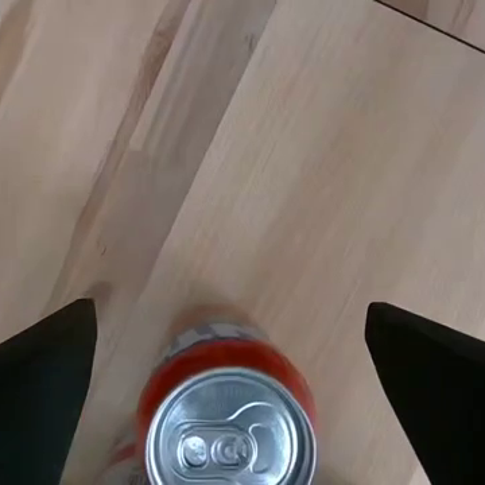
planar fingertip move to the lid: Left: 1mm / down: 49mm.
axial distance tip to the lid: 12mm.
